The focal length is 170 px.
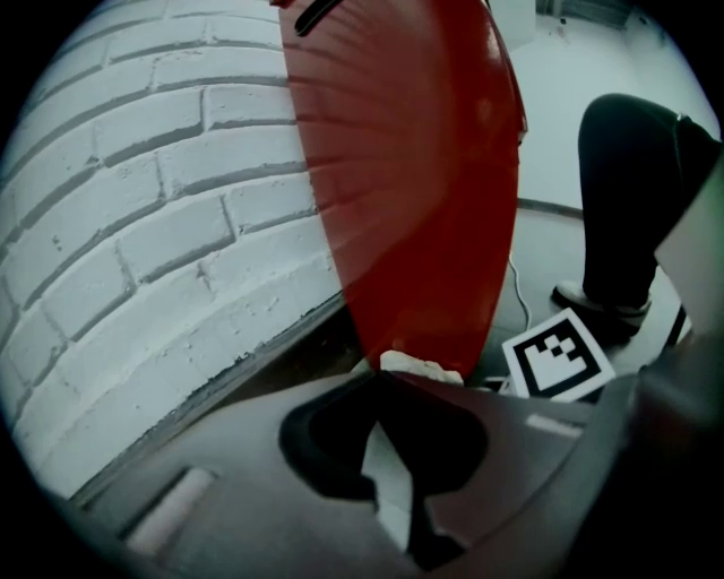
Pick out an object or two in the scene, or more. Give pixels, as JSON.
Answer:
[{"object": "white cloth", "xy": [416, 364]}, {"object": "white brick wall", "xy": [148, 225]}]

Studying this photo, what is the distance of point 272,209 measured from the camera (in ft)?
0.616

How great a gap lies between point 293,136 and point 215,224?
6.13 inches

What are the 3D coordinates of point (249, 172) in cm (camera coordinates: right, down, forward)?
(-13.9, -13.4, 15.3)

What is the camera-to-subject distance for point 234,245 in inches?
6.41

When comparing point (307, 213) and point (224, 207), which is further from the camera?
point (307, 213)

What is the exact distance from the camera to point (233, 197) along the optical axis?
0.149 metres

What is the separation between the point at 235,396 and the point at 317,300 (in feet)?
0.572

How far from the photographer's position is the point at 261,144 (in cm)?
15.1

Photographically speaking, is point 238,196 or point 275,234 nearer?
point 238,196

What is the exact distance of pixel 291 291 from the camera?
227 mm

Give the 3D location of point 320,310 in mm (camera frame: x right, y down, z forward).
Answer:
(-75, 38, 259)

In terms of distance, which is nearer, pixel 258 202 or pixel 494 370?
pixel 258 202

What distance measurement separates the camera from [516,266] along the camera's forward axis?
46.8 cm

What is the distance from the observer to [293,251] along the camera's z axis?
0.222 meters

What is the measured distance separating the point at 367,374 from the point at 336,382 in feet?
0.071

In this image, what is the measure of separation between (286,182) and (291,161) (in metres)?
0.032

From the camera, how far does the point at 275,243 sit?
20.1cm
